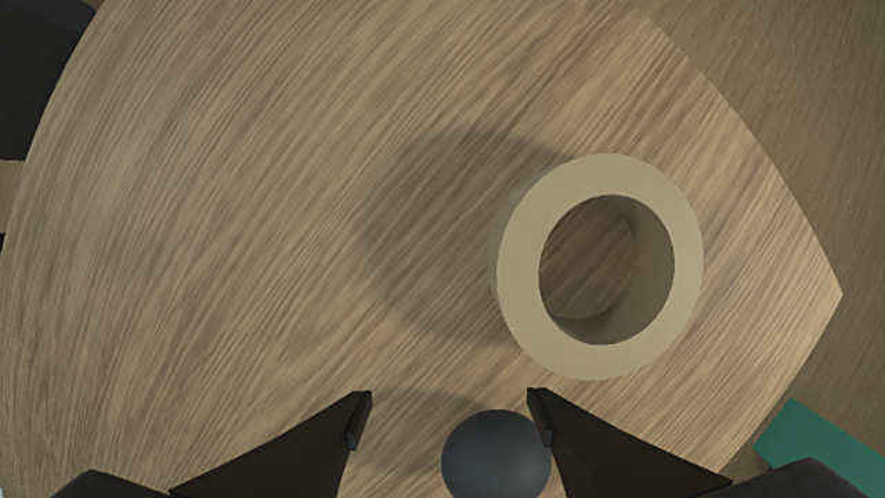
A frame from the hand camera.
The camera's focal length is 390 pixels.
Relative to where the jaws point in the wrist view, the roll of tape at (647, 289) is 16 millimetres up.
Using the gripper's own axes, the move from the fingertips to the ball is 25 millimetres right, 66 millimetres down and 56 millimetres forward.
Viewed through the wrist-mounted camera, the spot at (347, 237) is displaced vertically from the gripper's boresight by 44 millimetres up.
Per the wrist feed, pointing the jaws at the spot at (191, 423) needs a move down.
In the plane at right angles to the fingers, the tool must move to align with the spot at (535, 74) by 53 millimetres right and 143 millimetres up.
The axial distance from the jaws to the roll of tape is 86 millimetres.
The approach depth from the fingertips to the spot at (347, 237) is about 113 millimetres.
